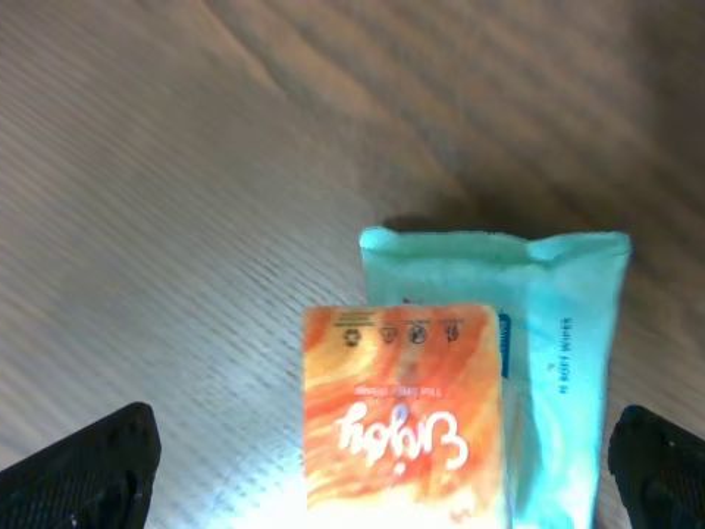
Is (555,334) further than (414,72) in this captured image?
No

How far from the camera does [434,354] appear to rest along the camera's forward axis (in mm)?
116

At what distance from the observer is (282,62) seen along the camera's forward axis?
18.1 cm

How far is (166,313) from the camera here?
195mm

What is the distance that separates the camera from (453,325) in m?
0.116

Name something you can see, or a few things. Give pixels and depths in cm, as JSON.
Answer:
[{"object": "teal packet", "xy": [570, 366], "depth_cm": 13.3}, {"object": "orange packet", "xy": [401, 412], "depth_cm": 11.6}]

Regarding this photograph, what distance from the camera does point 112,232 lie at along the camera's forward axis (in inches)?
7.79

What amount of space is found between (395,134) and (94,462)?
135mm

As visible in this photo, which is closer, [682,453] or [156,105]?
[682,453]

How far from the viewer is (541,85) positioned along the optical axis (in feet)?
0.534

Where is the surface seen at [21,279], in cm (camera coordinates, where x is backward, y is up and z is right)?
(-20.7, -0.6, -13.9)

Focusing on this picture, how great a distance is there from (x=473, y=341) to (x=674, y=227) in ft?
0.316

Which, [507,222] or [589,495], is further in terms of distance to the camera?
[507,222]

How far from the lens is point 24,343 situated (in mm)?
208

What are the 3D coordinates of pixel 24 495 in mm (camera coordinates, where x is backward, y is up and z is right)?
(-68, -32, -45)

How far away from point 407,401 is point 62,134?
179mm

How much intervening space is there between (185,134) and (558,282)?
0.147 m

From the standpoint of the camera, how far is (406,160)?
0.173 metres
